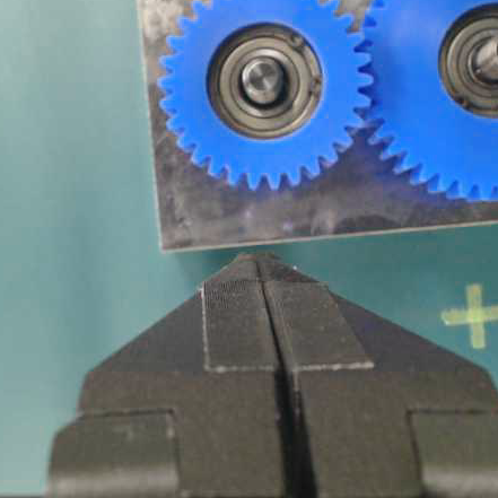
Q1. What gripper opening do I need for the silvery shaft?
A1. 0.5 in

